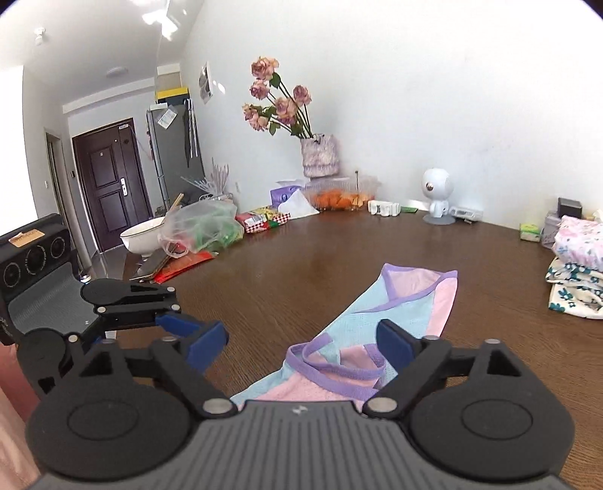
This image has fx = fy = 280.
Between the spot at pixel 326,189 and the spot at pixel 518,173, the one that comes first in depth is the spot at pixel 518,173.
The spot at pixel 326,337 lies at roughly 268 millimetres from the camera.
The spot at pixel 335,63 is at a depth of 840 millimetres.
The spot at pixel 351,82 appears at a camera distance of 823 millimetres.
Between the spot at pixel 346,79 and the spot at pixel 160,68, the one lying at greater depth is the spot at pixel 160,68.
The segment joining the spot at pixel 326,189 and the spot at pixel 351,82 has a length of 394 millimetres.
